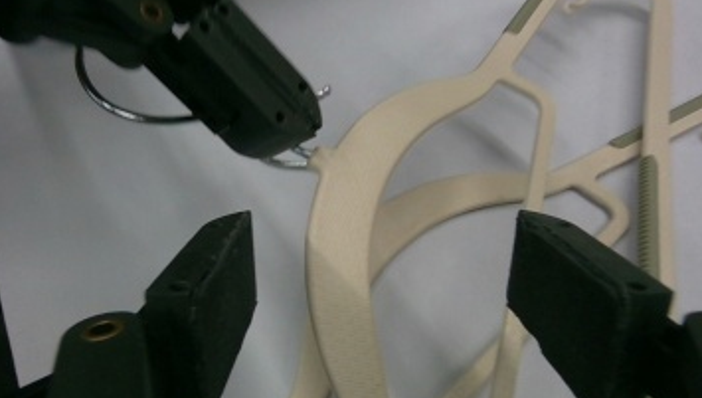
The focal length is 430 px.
I need to know which is nearer the camera, pixel 58,58 or pixel 530,341. Answer in JSON.

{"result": "pixel 530,341"}

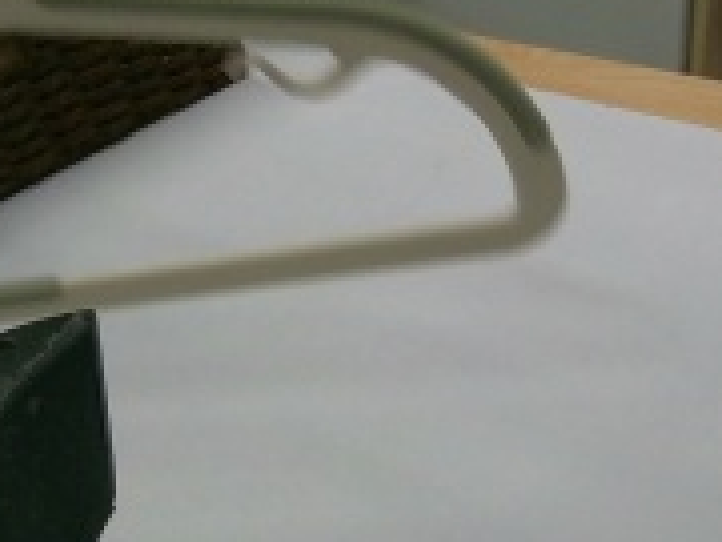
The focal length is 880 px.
I need to know which is nearer the camera, pixel 471,303 or pixel 278,190. Answer in JSON.

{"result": "pixel 471,303"}

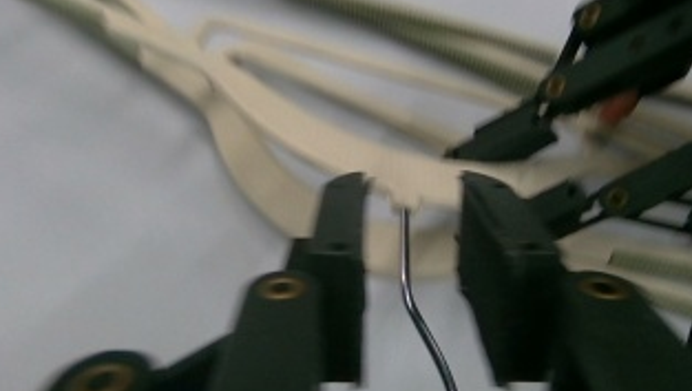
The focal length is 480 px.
I need to know which is nearer the camera, pixel 536,51 or pixel 242,202. Answer in JSON.

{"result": "pixel 242,202"}

